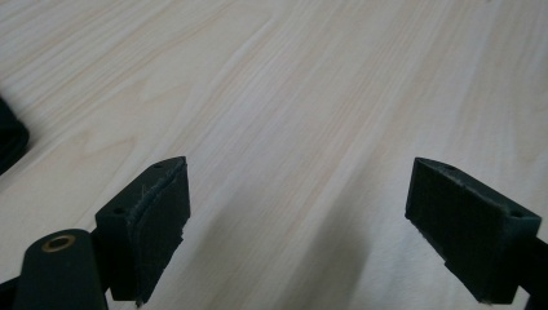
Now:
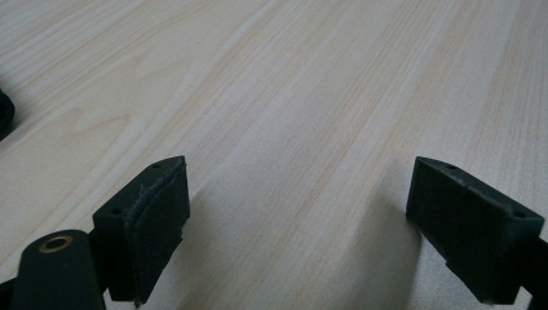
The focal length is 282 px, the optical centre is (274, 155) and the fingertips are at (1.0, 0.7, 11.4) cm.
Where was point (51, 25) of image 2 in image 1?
[55, 44]
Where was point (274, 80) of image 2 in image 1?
[268, 106]
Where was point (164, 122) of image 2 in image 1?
[168, 145]
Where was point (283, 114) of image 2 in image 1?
[276, 139]
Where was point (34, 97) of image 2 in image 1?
[44, 119]
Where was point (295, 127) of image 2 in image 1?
[286, 151]
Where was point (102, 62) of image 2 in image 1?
[107, 84]
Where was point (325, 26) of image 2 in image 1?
[314, 52]
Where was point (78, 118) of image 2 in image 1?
[87, 140]
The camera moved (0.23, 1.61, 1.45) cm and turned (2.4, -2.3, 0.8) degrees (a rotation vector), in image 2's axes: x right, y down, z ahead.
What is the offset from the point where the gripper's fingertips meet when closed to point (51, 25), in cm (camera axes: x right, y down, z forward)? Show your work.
In image 1: (55, 44)
Lens distortion: small
Without the rotation = (55, 44) rotated by (-2.4, 2.3, -0.8) degrees = (74, 63)
Parallax in y = 63 − 25 = 38 px
Pixels from centre = 63 − 155 = -92 px
Depth = (focal length × move down − pixels from centre × move ahead) / parallax = (282 × 1.61 − (-92) × 1.45) / 38 = (454.02 − (-133.4)) / 38 = 587.42 / 38 = 15.5 cm
Right of the camera ≈ -12.4 cm
Down from the camera ≈ -7.2 cm
Offset = (right, down, depth) − fingertips = (-12.4, -7.2, 15.5) − (1.0, 0.7, 11.4) = (-13.4, -7.9, 4.1) cm
Between the fingers? no
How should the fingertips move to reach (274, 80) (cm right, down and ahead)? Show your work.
In image 1: (268, 106)
Lens distortion: small
Without the rotation = (268, 106) rotated by (-2.4, 2.3, -0.8) degrees = (279, 118)
Parallax in y = 118 − 80 = 38 px
Pixels from centre = 118 − 155 = -37 px
Depth = (focal length × move down − pixels from centre × move ahead) / parallax = (282 × 1.61 − (-37) × 1.45) / 38 = (454.02 − (-53.65)) / 38 = 507.67 / 38 = 13.4 cm
Right of the camera = (x − centre x) × depth / focal length = (274 − 274) × 13.4 / 282 = 0.0 cm
Down from the camera = (y − centre y) × depth / focal length = (80 − 155) × 13.4 / 282 = -3.6 cm
Offset = (right, down, depth) − fingertips = (0.0, -3.6, 13.4) − (1.0, 0.7, 11.4) = (-1.0, -4.3, 2.0) cm
Between the fingers? no
